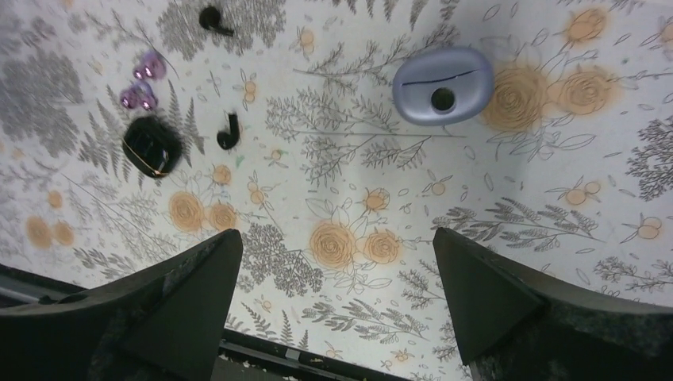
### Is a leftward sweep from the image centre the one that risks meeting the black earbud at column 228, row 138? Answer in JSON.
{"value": "yes"}

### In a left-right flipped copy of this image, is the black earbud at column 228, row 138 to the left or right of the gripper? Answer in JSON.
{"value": "right"}

